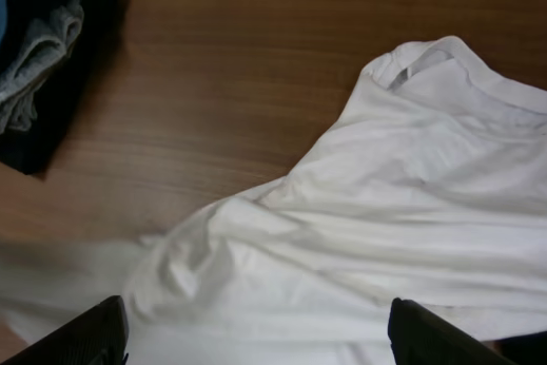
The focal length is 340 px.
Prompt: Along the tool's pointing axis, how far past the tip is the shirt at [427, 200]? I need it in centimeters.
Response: The axial distance from the jaws to the shirt at [427, 200] is 19.0 centimeters.

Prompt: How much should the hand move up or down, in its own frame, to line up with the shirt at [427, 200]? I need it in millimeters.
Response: For the arm to point straight at the shirt at [427, 200], its up/down shift in the gripper frame is 59 millimeters down.

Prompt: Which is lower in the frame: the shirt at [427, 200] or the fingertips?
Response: In the frame, the fingertips appear lower than the shirt at [427, 200].

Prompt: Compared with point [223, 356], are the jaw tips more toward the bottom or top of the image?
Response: The jaw tips are nearer the top of the image than point [223, 356].

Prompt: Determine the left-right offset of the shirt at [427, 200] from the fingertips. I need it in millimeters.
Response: Relative to the jaws, the side-to-side position of the shirt at [427, 200] is 137 millimeters to the right.

